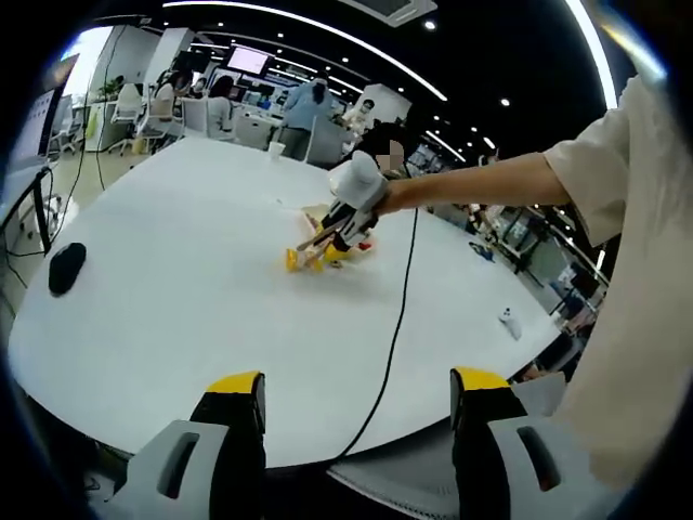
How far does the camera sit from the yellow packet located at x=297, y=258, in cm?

Depth: 41.0 centimeters.

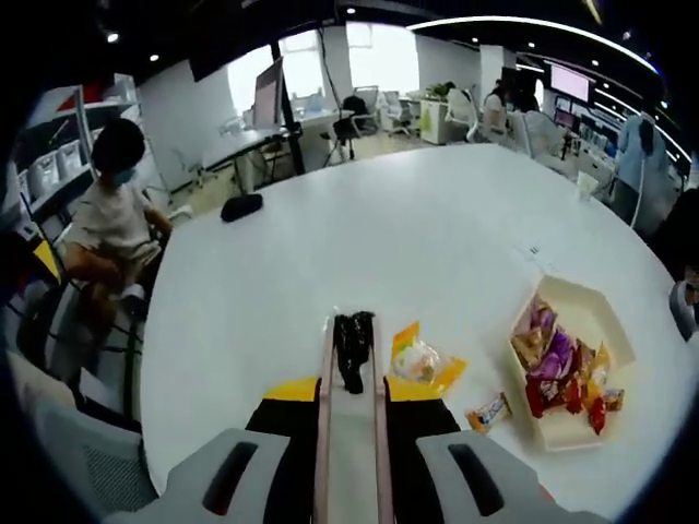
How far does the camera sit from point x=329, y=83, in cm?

Depth: 337.7 centimeters.

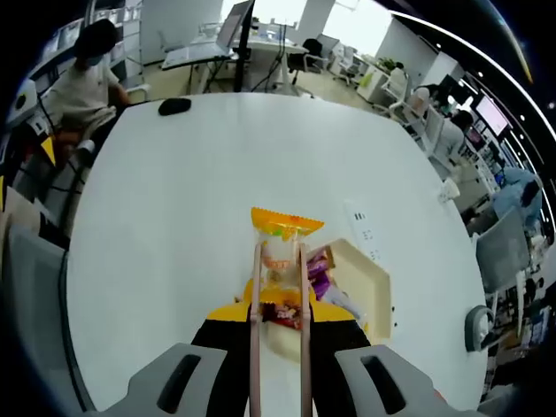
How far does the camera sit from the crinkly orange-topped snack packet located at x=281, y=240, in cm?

Depth: 12.5 centimeters.

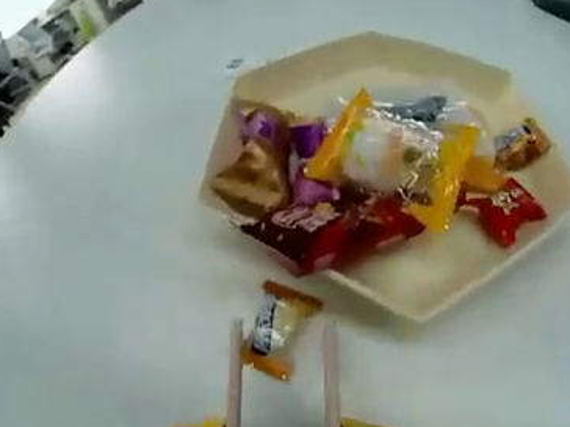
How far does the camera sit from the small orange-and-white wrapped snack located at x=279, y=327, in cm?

Depth: 13.8 centimeters.

